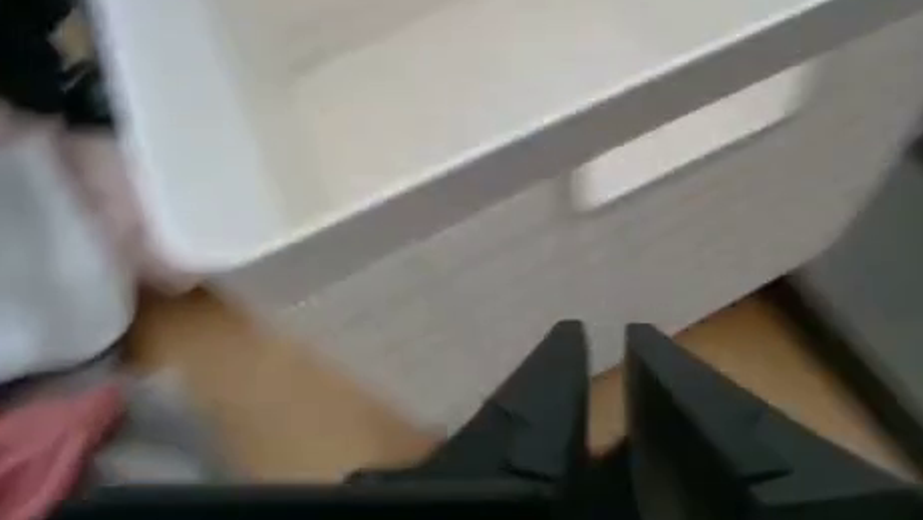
whats the distance gripper tips -> the white garment @ (33, 314)

13.3 inches

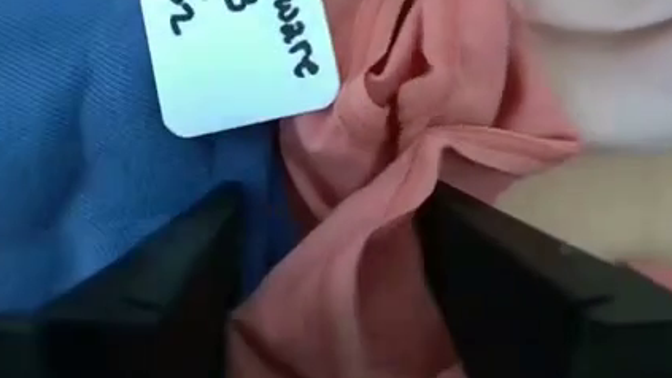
whats the distance gripper tips -> the white paper tag @ (243, 61)

1.5 inches

